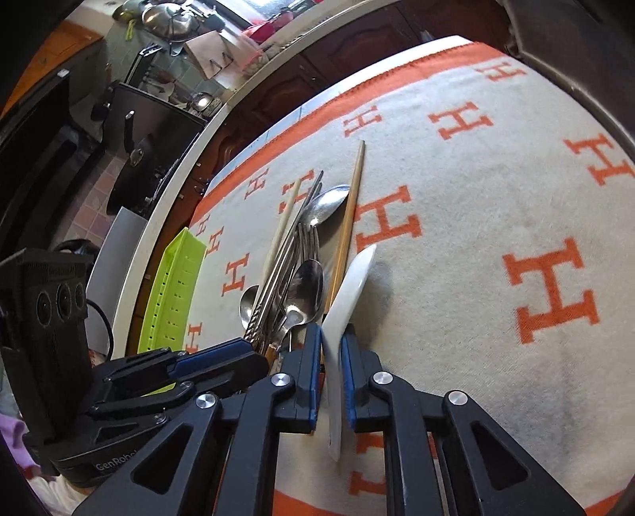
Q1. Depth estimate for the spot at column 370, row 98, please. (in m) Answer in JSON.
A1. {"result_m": 0.236}

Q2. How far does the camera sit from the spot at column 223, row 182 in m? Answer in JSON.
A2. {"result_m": 0.439}

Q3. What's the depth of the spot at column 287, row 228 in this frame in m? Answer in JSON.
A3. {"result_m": 0.215}

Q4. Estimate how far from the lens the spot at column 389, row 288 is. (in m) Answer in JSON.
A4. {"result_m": 0.130}

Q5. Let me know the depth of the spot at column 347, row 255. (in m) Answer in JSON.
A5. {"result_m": 0.156}

